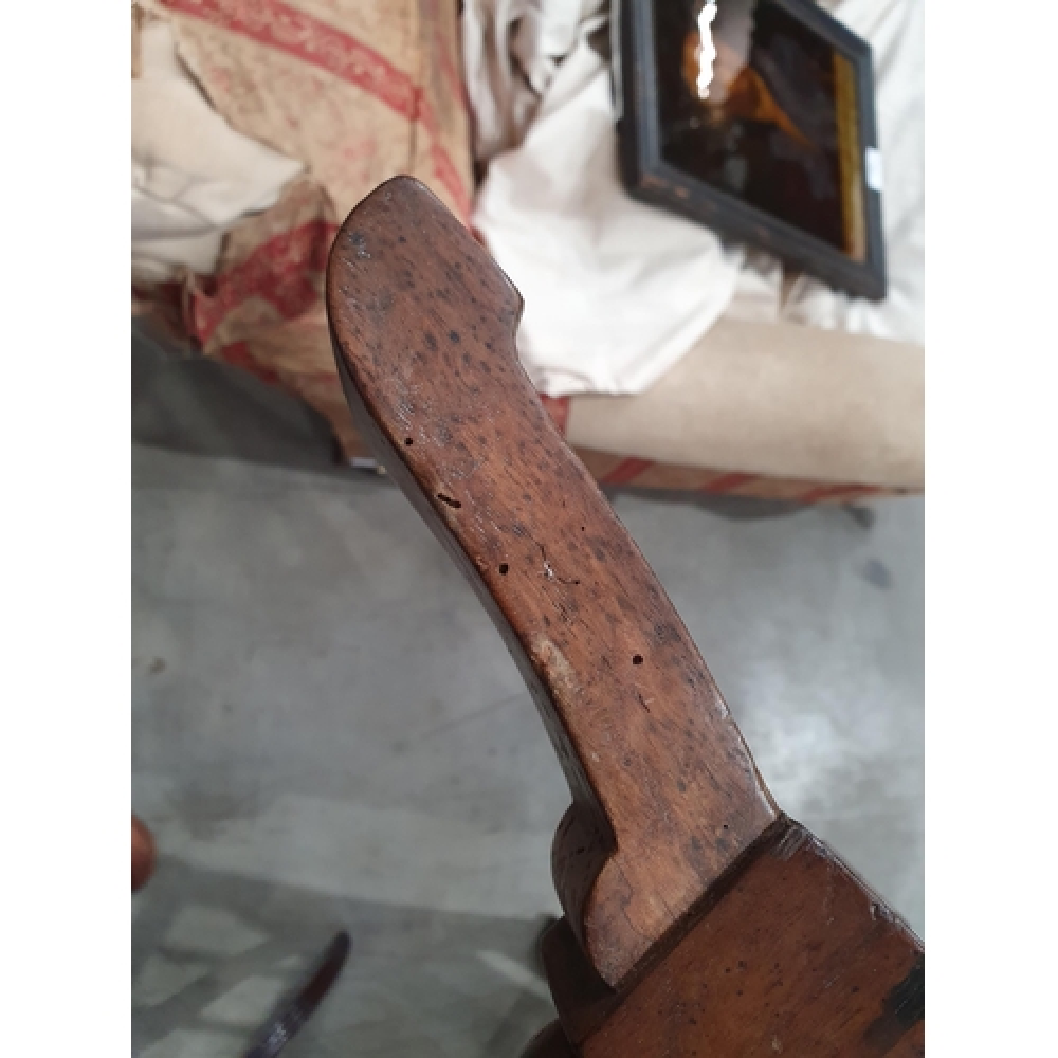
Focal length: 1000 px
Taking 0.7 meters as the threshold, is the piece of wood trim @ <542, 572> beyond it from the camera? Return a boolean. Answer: false
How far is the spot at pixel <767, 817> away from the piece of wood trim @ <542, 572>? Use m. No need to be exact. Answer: 0.11 meters
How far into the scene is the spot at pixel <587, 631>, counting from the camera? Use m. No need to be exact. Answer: 0.32 meters
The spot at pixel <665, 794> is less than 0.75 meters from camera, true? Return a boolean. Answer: true
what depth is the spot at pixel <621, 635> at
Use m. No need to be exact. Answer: 0.33 meters
